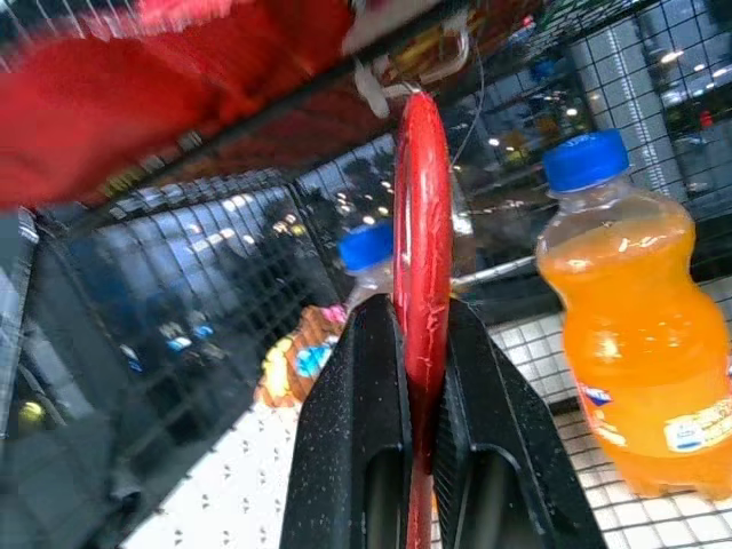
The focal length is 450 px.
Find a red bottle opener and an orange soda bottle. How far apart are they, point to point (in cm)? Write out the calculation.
Red bottle opener: pixel (421, 229), depth ≈ 6.8 cm
Orange soda bottle: pixel (635, 332), depth ≈ 17.6 cm
Offset across the image ≈ 10.1 cm
Depth offset = 17.6 − 6.8 = 10.8 cm
Total distance = √(offset across the image² + depth offset²) = √(10.1² + 10.8²) = 14.8 cm
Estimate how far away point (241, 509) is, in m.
0.347
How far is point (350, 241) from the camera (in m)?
0.210
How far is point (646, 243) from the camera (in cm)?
16.4
